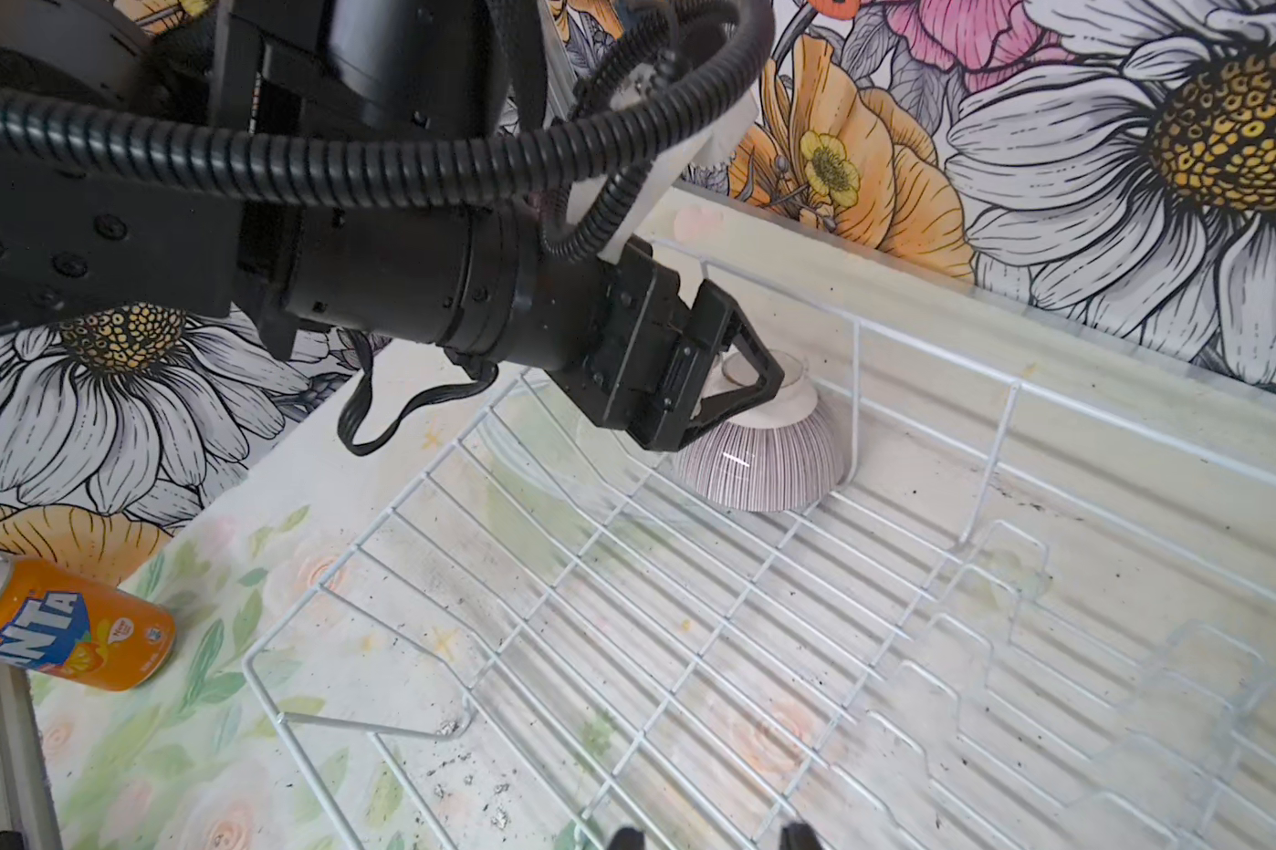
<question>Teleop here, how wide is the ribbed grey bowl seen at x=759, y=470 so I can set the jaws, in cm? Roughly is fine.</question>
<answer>About 5 centimetres, judging by the image.</answer>
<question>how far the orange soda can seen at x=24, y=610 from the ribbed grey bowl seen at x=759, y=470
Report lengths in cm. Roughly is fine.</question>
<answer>Close to 49 centimetres.</answer>
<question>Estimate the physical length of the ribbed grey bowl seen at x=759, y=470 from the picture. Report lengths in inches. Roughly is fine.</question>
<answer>It comes to about 4 inches.</answer>
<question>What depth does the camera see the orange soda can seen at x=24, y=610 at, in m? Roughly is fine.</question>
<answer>Roughly 0.40 metres.</answer>
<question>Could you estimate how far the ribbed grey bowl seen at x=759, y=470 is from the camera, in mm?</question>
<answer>Roughly 351 millimetres from the viewpoint.</answer>
